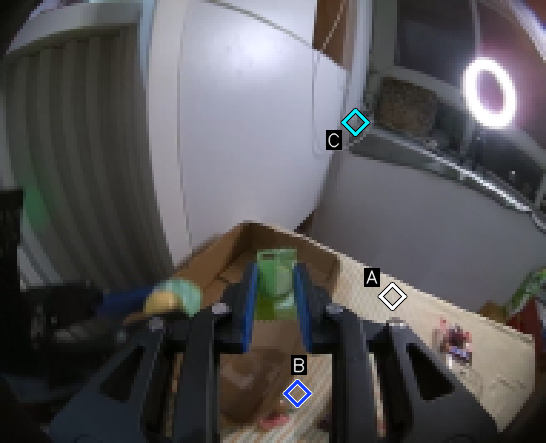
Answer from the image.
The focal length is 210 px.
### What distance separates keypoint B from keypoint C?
Looks like 79.2 cm.

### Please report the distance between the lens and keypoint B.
The depth is 16.8 cm.

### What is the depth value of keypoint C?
I'd say 67.9 cm.

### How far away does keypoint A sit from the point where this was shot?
Roughly 29.1 cm from the viewpoint.

